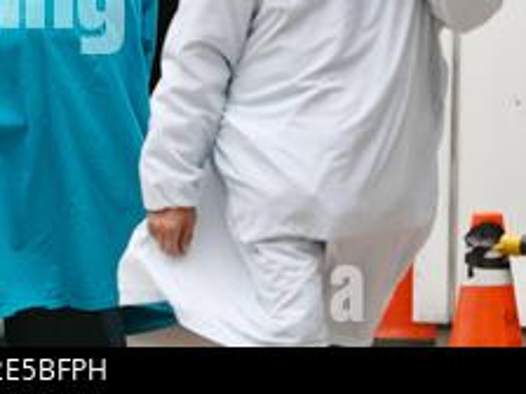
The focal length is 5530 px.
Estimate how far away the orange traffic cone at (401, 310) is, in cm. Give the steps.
Edge pixels: (412, 266), (411, 344)
Real size ≈ 25.9 cm
Size in pixels = √((412 − 411)² + (344 − 266)²) = 78 px
Distance from the camera = focal length × real size / size in pixels = 5530 × 25.9 / 78 = 1836.2 cm
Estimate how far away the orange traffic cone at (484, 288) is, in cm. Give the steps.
Edge pixels: (487, 214), (486, 346)
Real size ≈ 38.0 cm
Size in pixels = √((487 − 486)² + (346 − 214)²) = 132 px
Distance from the camera = focal length × real size / size in pixels = 5530 × 38.0 / 132 = 1592.0 cm
